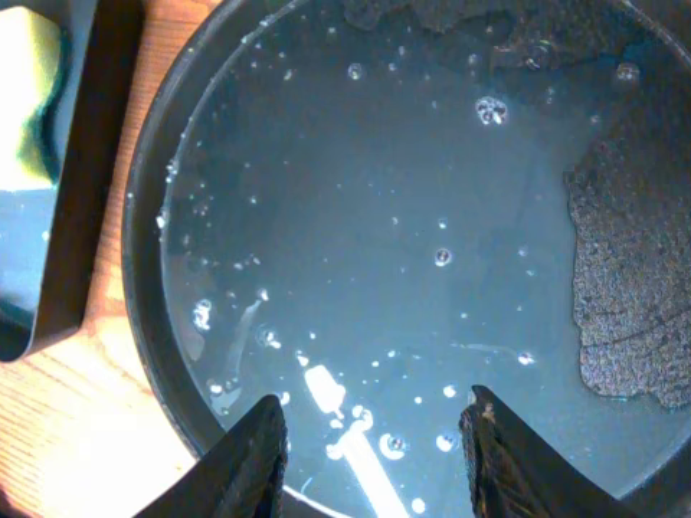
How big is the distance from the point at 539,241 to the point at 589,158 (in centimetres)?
4.8

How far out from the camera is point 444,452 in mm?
256

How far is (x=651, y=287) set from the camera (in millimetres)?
223

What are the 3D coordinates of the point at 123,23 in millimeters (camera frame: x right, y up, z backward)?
(-142, 151, -302)

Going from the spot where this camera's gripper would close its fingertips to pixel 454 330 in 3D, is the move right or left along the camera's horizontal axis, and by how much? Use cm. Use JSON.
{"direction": "right", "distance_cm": 5.6}

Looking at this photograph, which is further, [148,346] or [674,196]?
[148,346]

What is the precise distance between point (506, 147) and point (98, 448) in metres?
0.339

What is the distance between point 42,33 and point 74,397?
25.2cm

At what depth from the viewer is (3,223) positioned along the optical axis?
0.358 metres

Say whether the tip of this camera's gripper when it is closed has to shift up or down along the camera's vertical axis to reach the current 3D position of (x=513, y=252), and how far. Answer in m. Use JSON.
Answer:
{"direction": "up", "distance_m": 0.038}

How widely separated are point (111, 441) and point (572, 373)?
30.7cm

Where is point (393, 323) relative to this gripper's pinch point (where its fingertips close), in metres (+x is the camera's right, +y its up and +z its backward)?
(0.024, -0.002, -0.169)

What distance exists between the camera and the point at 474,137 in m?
0.248

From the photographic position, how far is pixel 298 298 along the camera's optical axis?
28.2 centimetres

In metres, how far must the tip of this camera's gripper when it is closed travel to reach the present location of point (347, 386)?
0.183

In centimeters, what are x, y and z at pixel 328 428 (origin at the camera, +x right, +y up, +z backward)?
(-1.0, -10.0, -27.7)

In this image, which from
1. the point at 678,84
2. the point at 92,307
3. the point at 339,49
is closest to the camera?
the point at 678,84

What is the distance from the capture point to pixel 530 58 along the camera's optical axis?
0.781ft

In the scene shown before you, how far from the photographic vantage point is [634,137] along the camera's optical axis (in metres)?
0.224

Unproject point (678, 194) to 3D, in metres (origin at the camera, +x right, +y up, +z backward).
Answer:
(0.162, 0.031, -0.219)

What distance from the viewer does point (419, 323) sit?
0.851 ft

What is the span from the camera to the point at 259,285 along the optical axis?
29.0 cm

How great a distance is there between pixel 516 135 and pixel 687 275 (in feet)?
0.353

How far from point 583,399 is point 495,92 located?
0.166m

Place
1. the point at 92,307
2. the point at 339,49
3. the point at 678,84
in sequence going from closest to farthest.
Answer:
1. the point at 678,84
2. the point at 339,49
3. the point at 92,307

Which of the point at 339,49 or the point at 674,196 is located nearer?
the point at 674,196
